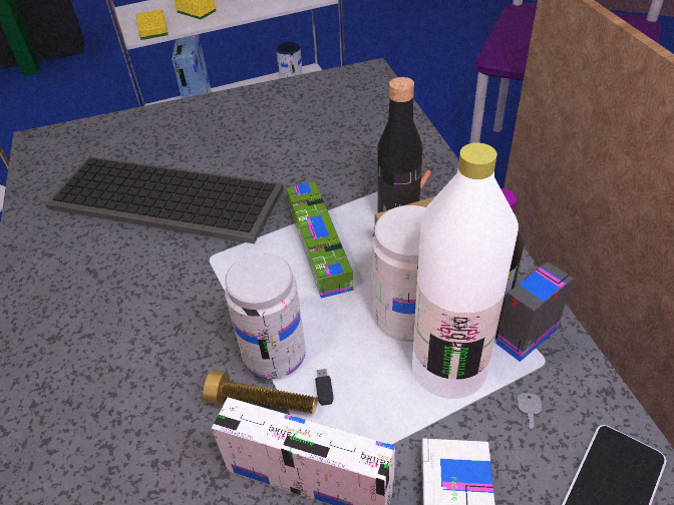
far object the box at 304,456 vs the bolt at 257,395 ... The bolt.
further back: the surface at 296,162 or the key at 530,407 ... The surface at 296,162.
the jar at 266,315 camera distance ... 648 millimeters.
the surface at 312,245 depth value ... 840 millimeters.
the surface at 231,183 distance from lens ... 979 millimeters.
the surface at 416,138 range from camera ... 800 millimeters.
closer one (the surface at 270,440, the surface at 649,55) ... The surface at 270,440.
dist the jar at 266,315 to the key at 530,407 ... 312 millimeters.
